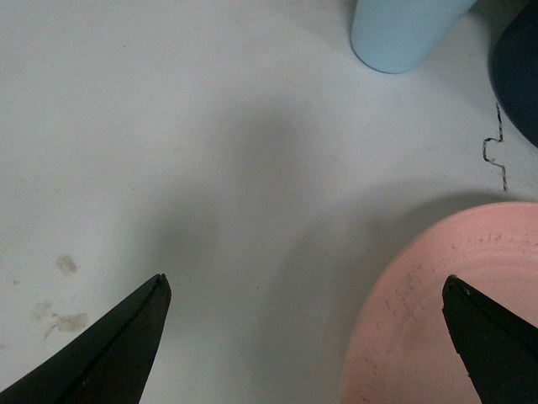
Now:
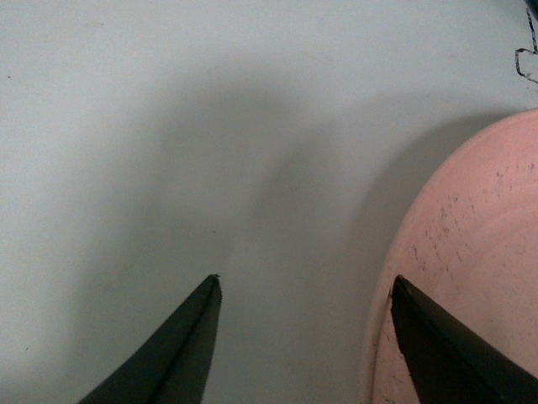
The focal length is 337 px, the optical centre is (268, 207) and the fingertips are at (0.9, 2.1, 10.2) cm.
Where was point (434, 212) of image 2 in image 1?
[401, 277]
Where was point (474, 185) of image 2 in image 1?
[434, 256]
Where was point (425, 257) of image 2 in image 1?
[396, 307]
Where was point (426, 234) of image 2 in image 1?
[396, 292]
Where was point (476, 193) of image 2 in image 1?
[436, 261]
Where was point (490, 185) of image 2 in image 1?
[447, 255]
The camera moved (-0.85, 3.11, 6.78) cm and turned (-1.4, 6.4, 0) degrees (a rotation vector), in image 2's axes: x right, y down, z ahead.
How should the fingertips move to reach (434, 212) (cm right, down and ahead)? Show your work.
In image 1: (401, 277)
Lens distortion: small
Corrected for the turn = (401, 277) rotated by (1.4, -6.4, 0) degrees = (359, 266)
Disparity in x = 359 - 434 = -75 px
Pixels from centre = 359 - 268 = 91 px
Depth = (focal length * move right - pixels from centre * move ahead) / disparity = (337 * (-0.85) - 91 * 6.78) / (-75) = (-286.45 - 616.98) / (-75) = -903.43 / (-75) = 12.0 cm
Right of the camera = (x - centre x) * depth / focal length = (434 - 268) * 12.0 / 337 = 5.9 cm
Down from the camera = (y - centre y) * depth / focal length = (212 - 207) * 12.0 / 337 = 0.2 cm
Offset = (right, down, depth) - fingertips = (5.9, 0.2, 12.0) - (0.9, 2.1, 10.2) = (5.0, -1.9, 1.8) cm
Between the fingers? no
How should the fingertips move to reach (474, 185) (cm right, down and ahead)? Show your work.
In image 1: (434, 256)
Lens distortion: small
Corrected for the turn = (434, 256) rotated by (1.4, -6.4, 0) degrees = (389, 246)
Disparity in x = 389 - 474 = -85 px
Pixels from centre = 389 - 268 = 121 px
Depth = (focal length * move right - pixels from centre * move ahead) / disparity = (337 * (-0.85) - 121 * 6.78) / (-85) = (-286.45 - 820.38) / (-85) = -1106.83 / (-85) = 13.0 cm
Right of the camera = (x - centre x) * depth / focal length = (474 - 268) * 13.0 / 337 = 7.9 cm
Down from the camera = (y - centre y) * depth / focal length = (185 - 207) * 13.0 / 337 = -0.8 cm
Offset = (right, down, depth) - fingertips = (7.9, -0.8, 13.0) - (0.9, 2.1, 10.2) = (7.0, -2.9, 2.8) cm
Between the fingers? no
